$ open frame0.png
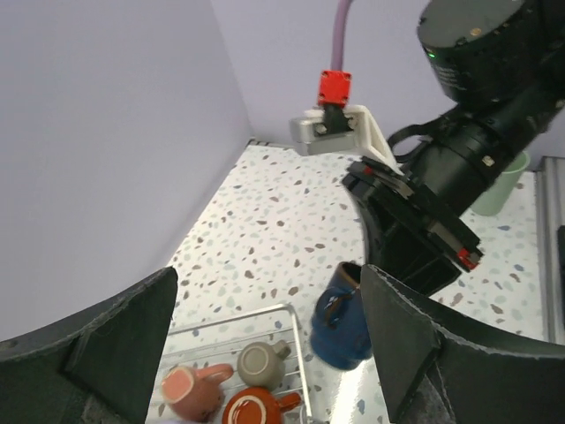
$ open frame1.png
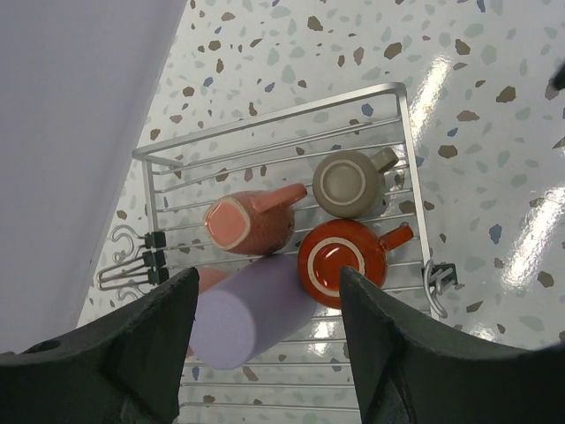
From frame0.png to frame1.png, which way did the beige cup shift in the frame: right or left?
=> Right
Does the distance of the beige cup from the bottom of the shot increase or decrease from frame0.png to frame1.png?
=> Increase
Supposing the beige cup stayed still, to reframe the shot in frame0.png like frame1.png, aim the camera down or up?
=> Down
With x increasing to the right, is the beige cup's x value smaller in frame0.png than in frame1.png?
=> Yes
